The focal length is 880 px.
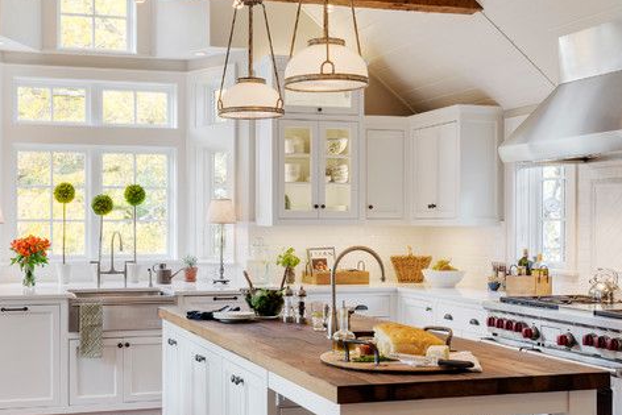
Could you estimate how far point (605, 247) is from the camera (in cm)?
615

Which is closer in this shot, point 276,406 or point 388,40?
point 276,406

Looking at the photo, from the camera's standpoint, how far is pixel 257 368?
11.8 ft

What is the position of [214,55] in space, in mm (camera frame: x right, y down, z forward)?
(-804, -1254, 7247)

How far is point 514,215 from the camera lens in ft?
23.5

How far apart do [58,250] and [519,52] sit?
383 centimetres

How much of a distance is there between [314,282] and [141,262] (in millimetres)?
1428

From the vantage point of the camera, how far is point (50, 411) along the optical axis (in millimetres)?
6144

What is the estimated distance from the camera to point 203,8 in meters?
7.19

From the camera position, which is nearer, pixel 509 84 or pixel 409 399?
pixel 409 399

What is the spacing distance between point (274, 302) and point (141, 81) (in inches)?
129

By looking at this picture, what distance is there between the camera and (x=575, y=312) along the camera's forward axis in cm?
513

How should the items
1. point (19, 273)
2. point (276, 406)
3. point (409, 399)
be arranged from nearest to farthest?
1. point (409, 399)
2. point (276, 406)
3. point (19, 273)

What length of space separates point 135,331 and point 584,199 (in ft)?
10.8

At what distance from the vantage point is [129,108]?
7.32 meters

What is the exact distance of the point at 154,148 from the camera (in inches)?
289

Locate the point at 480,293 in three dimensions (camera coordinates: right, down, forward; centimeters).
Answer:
(125, 64, 677)

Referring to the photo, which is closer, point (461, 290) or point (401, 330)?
point (401, 330)

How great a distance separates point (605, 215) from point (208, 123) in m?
3.14

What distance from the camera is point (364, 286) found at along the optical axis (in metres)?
7.12

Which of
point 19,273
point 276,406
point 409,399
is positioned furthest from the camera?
point 19,273

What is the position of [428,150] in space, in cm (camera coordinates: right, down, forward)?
(97, -48, 752)

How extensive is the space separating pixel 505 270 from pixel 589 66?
1.81 m
